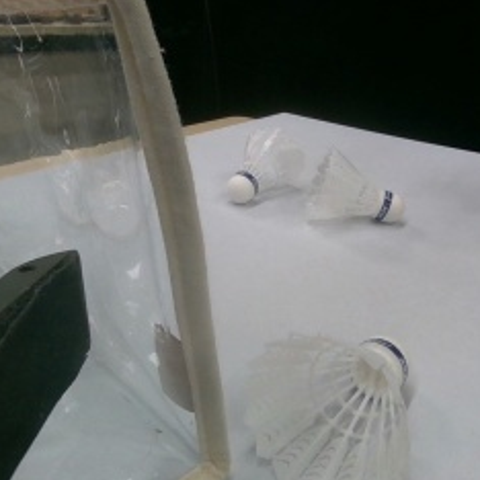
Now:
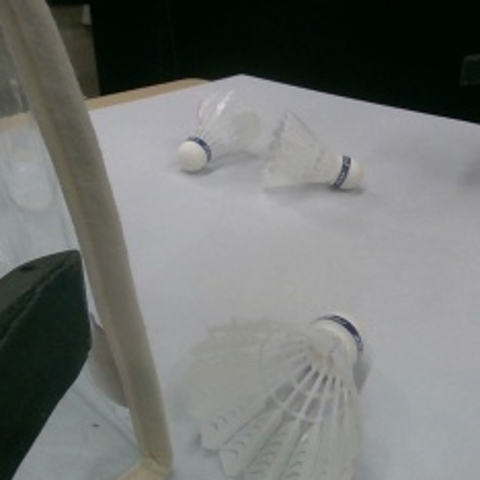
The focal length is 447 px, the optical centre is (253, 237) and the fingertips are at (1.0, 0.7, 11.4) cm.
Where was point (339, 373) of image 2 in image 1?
[386, 393]
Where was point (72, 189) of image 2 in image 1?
[167, 213]
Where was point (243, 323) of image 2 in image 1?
[298, 339]
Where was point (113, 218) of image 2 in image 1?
[199, 239]
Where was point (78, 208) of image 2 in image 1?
[170, 230]
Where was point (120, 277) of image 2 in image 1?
[198, 291]
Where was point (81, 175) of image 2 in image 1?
[175, 200]
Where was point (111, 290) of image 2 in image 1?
[191, 302]
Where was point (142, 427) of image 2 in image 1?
[205, 432]
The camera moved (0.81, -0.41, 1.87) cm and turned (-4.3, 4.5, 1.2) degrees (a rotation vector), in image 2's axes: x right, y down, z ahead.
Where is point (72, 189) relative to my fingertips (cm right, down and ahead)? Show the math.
In image 1: (167, 213)
Lens distortion: small
Without the rotation = (167, 213) rotated by (4.3, -4.5, -1.2) degrees = (128, 181)
Parallax in x = 128 − 72 = 56 px
Pixels from centre = 128 − 253 = -125 px
Depth = (focal length × move right − pixels from centre × move ahead) / parallax = (447 × 0.81 − (-125) × 1.87) / 56 = (362.07 − (-233.75)) / 56 = 595.82 / 56 = 10.6 cm
Right of the camera = (x − centre x) × depth / focal length = (72 − 253) × 10.6 / 447 = -4.3 cm
Down from the camera = (y − centre y) × depth / focal length = (189 − 237) × 10.6 / 447 = -1.1 cm
From the fingertips = (right, down, depth) − fingertips = (-4.3, -1.1, 10.6) − (1.0, 0.7, 11.4) = (-5.3, -1.8, -0.8) cm
Is that point where the fingertips would close? no
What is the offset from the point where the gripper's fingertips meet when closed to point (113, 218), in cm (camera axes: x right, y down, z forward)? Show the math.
In image 1: (199, 239)
Lens distortion: small
Without the rotation = (199, 239) rotated by (4.3, -4.5, -1.2) degrees = (162, 207)
Parallax in x = 162 − 113 = 49 px
Pixels from centre = 162 − 253 = -91 px
Depth = (focal length × move right − pixels from centre × move ahead) / parallax = (447 × 0.81 − (-91) × 1.87) / 49 = (362.07 − (-170.17)) / 49 = 532.24 / 49 = 10.9 cm
Right of the camera = (x − centre x) × depth / focal length = (113 − 253) × 10.9 / 447 = -3.4 cm
Down from the camera = (y − centre y) × depth / focal length = (218 − 237) × 10.9 / 447 = -0.5 cm
From the fingertips = (right, down, depth) − fingertips = (-3.4, -0.5, 10.9) − (1.0, 0.7, 11.4) = (-4.4, -1.2, -0.5) cm
Is that point where the fingertips would close? maybe
